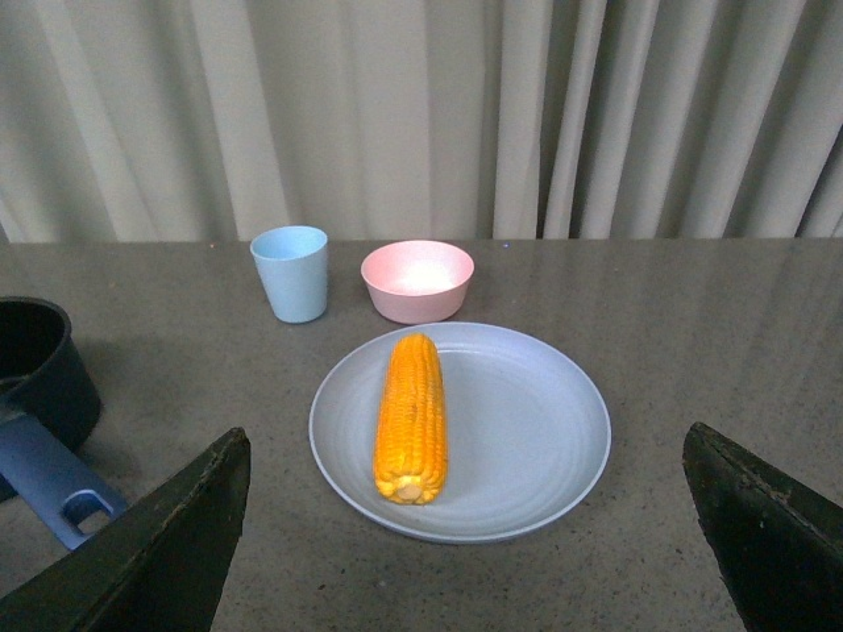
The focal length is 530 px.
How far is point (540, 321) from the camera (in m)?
0.542
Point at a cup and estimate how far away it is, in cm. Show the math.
Pixel: (294, 290)
Opposite edges: (289, 227), (289, 321)
Span in the image = 321 - 227 = 94 px
Actual span ≈ 9.9 cm
Distance = focal length * actual span / span in the image = 530 * 9.9 / 94 = 55.8 cm
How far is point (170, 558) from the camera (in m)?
0.073
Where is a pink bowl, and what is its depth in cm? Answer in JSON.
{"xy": [416, 279], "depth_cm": 59.8}
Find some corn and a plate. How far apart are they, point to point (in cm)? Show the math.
Corn: pixel (411, 441), depth ≈ 34.6 cm
Plate: pixel (528, 415), depth ≈ 42.2 cm
Difference across the image ≈ 9.3 cm
Depth difference = 42.2 - 34.6 = 7.6 cm
Straight-line distance = sqrt(difference across the image^2 + depth difference^2) = sqrt(9.3^2 + 7.6^2) = 12.0 cm
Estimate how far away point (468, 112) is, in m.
0.636
